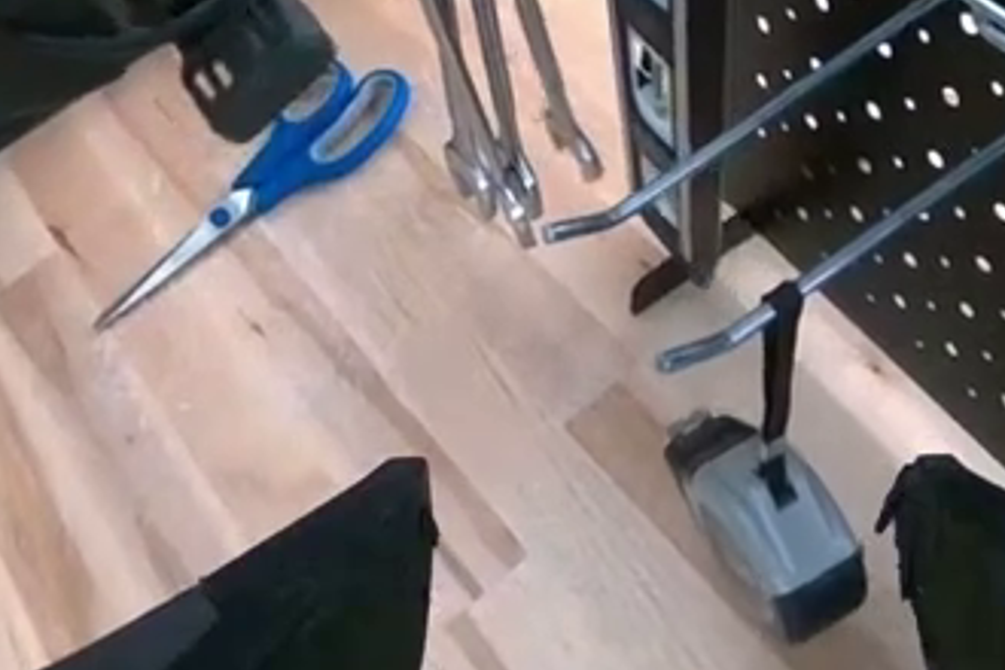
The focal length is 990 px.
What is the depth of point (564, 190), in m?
0.481
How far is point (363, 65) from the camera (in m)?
0.550
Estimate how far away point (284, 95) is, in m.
0.373
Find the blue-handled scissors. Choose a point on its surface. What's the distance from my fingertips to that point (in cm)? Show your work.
Where the fingertips would meet: at (677, 495), depth ≈ 10.9 cm
Blue-handled scissors: at (248, 175), depth ≈ 51.3 cm
Ahead = object depth - fingertip depth = 51.3 - 10.9 = 40.4 cm
Right of the fingertips ≈ -18.4 cm
Down from the fingertips ≈ -9.8 cm
Straight-line distance = √(ahead² + right² + down²) = √(40.4² + (-18.4)² + (-9.8)²) = 45.5 cm
